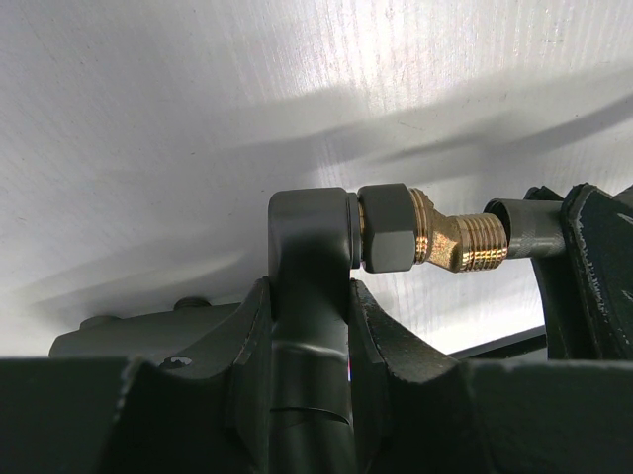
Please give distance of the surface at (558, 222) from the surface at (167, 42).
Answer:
138 mm.
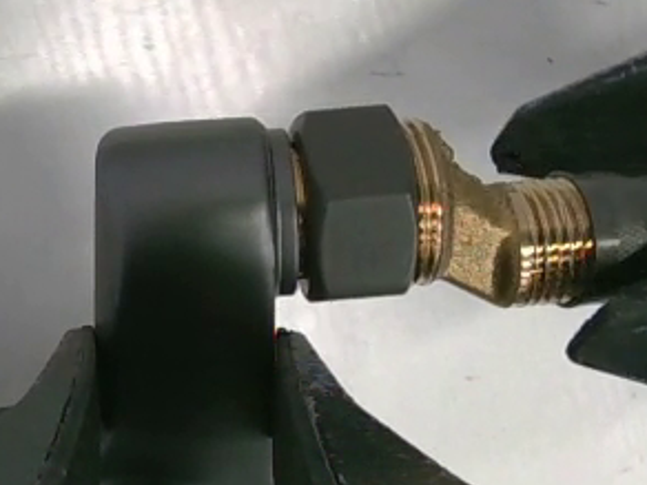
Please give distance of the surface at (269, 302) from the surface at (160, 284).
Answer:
16 mm.
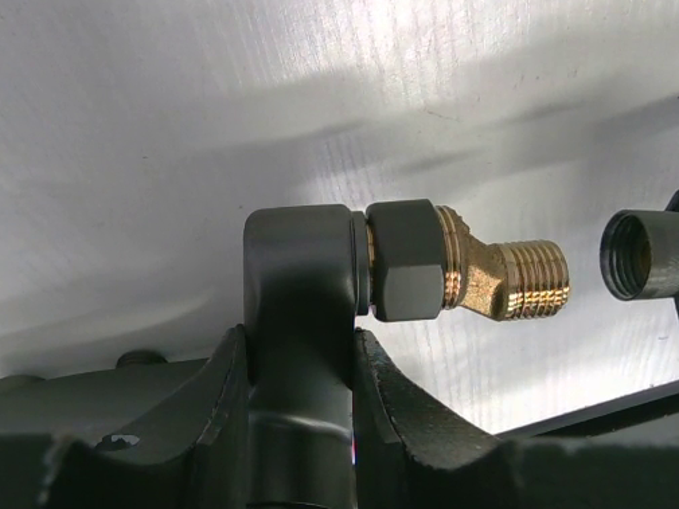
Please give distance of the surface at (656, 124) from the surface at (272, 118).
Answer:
119 mm.
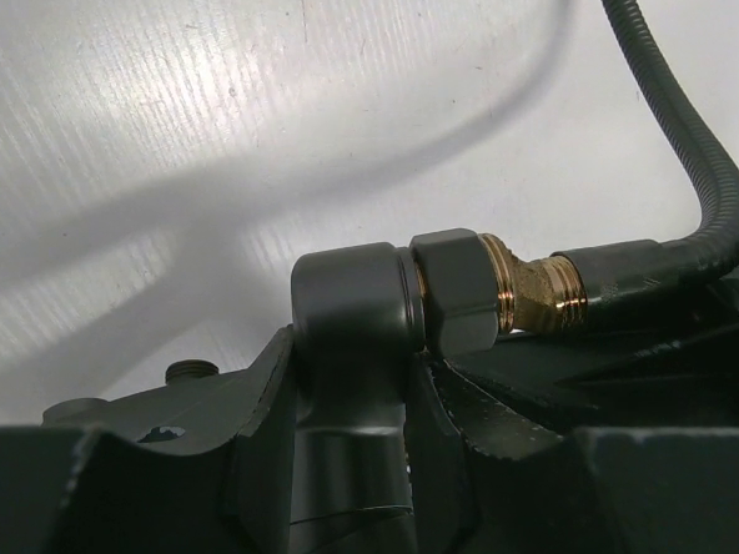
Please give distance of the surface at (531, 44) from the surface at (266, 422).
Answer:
252 mm.
